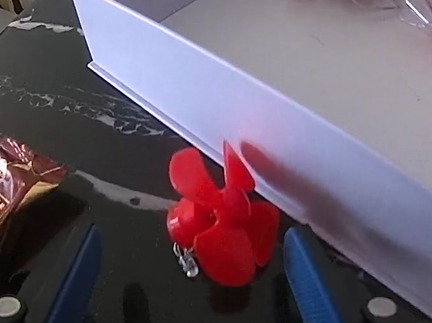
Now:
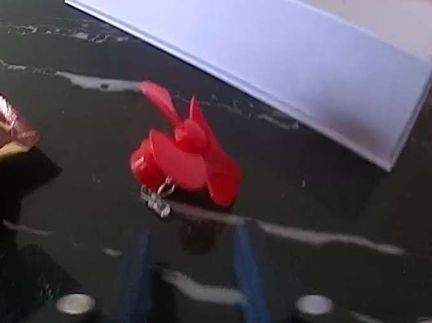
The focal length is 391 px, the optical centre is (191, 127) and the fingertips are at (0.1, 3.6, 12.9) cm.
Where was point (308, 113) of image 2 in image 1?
[364, 257]
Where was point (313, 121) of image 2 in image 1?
[370, 267]
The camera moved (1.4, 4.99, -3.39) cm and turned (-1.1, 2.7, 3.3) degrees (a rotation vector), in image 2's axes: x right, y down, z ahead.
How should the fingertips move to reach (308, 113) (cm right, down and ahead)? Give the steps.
Same point in image 1: (364, 257)
Lens distortion: too large to triangulate
Depth ≈ 16.1 cm
Right of the camera ≈ 5.0 cm
Down from the camera ≈ -0.6 cm
From the fingertips = (right, down, depth) - fingertips = (5.0, -0.6, 16.1) - (0.1, 3.6, 12.9) = (4.9, -4.2, 3.2) cm
Between the fingers? no
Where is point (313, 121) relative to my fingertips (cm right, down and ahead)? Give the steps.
Same point in image 1: (370, 267)
Lens distortion: too large to triangulate
Depth ≈ 16.1 cm
Right of the camera ≈ 5.2 cm
Down from the camera ≈ -0.3 cm
From the fingertips = (right, down, depth) - fingertips = (5.2, -0.3, 16.1) - (0.1, 3.6, 12.9) = (5.1, -3.9, 3.2) cm
Between the fingers? no
